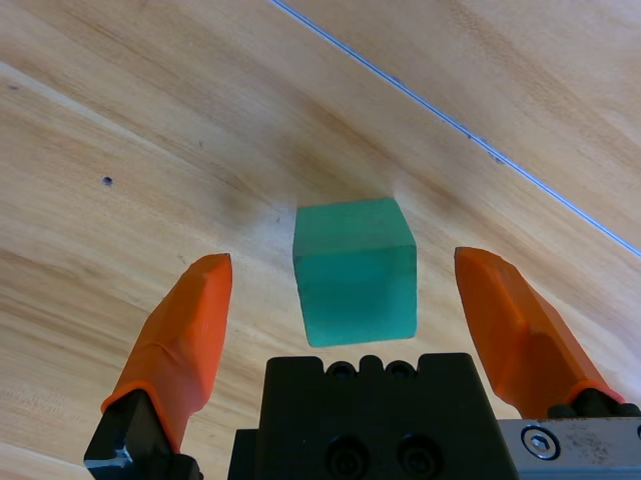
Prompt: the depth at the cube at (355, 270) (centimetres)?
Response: About 13.0 cm.

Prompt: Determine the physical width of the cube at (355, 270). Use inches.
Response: It measures about 1.6 in.

